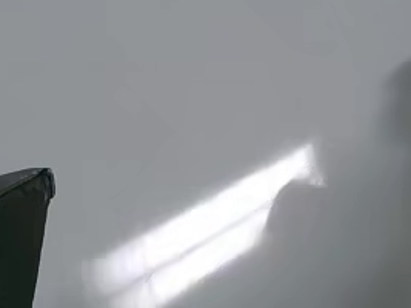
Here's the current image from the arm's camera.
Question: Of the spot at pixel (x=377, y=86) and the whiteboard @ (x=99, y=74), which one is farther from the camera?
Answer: The spot at pixel (x=377, y=86)

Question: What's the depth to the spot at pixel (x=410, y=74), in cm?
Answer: 22.1 cm

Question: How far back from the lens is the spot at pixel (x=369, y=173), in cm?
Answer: 19.4 cm

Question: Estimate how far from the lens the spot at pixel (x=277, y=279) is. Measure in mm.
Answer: 165 mm

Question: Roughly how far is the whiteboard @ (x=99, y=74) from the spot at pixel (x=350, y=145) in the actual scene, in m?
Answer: 0.083 m

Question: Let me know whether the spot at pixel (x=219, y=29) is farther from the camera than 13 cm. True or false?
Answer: True

